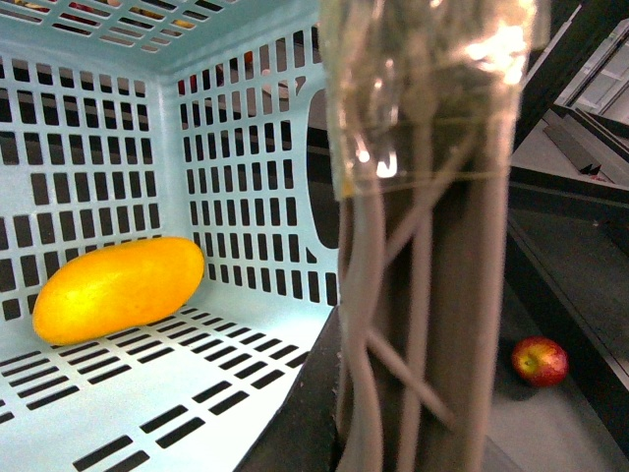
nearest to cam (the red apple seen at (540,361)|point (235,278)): Point (235,278)
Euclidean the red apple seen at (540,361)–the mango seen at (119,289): 62 centimeters
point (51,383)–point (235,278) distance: 14 centimeters
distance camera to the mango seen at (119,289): 26 centimeters
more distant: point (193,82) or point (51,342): Point (193,82)
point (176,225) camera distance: 33 centimeters
